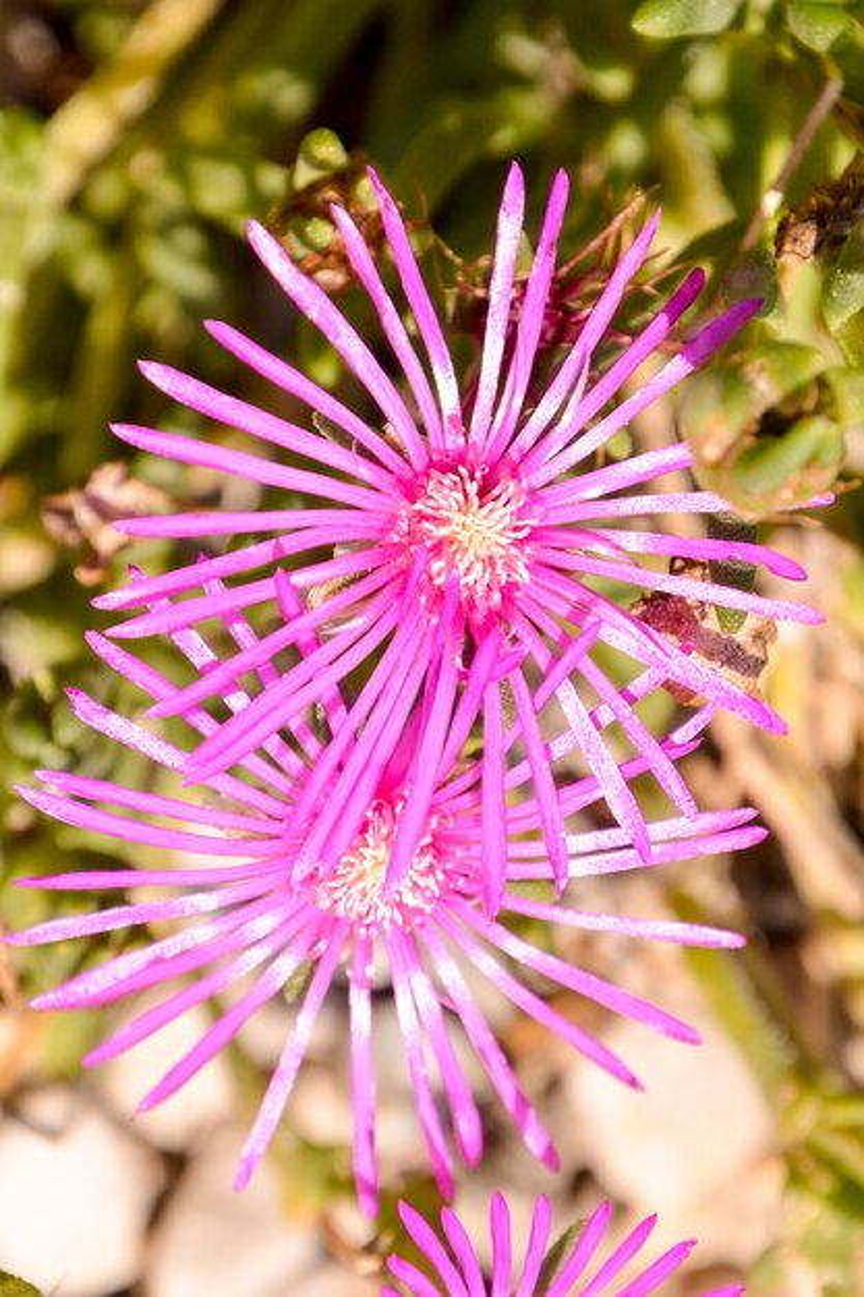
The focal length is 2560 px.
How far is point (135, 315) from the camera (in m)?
0.194
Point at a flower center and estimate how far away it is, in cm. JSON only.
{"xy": [471, 533], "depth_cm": 14.9}
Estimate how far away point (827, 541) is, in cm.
19.6
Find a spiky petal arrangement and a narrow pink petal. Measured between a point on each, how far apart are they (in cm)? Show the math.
Spiky petal arrangement: pixel (349, 906), depth ≈ 16.0 cm
Narrow pink petal: pixel (429, 746), depth ≈ 14.3 cm
Gap in the image plane ≈ 1.2 cm
Depth gap = 16.0 − 14.3 = 1.7 cm
Total distance = √(gap in the image plane² + depth gap²) = √(1.2² + 1.7²) = 2.1 cm
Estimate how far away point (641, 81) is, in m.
0.182
